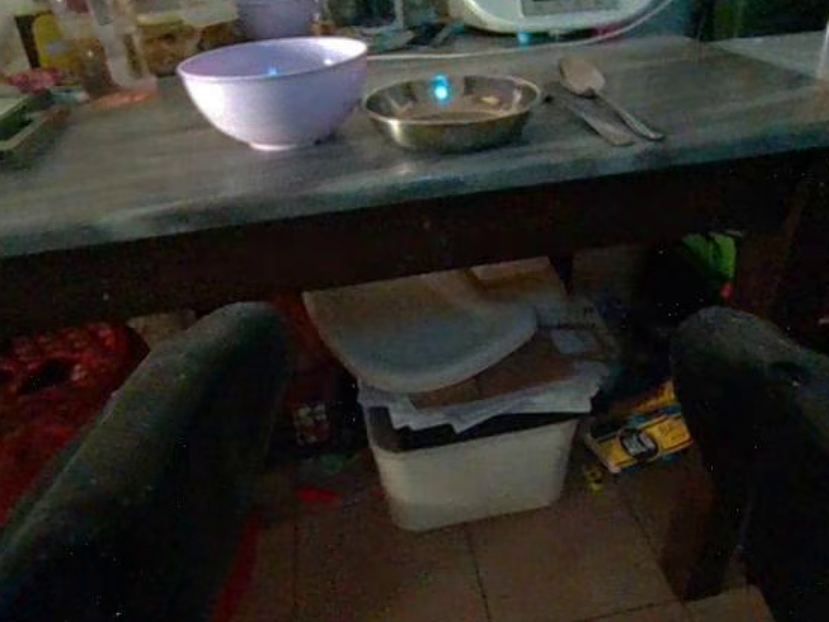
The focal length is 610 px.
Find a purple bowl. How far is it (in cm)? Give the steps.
Pixel: (272, 85)
Endpoints: (191, 100), (363, 88)
Span in the image = √((363 − 191)² + (100 − 88)²) = 172 px
Real span ≈ 12.8 cm
Depth = focal length × real span / span in the image = 610 × 12.8 / 172 = 45.4 cm
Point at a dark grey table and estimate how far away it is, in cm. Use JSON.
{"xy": [139, 197], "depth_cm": 42.9}
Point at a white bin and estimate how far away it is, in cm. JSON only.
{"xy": [470, 453], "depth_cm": 92.4}
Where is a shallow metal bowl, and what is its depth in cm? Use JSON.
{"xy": [453, 107], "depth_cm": 52.7}
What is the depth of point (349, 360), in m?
0.851
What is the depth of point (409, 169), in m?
0.439
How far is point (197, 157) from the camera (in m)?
0.488
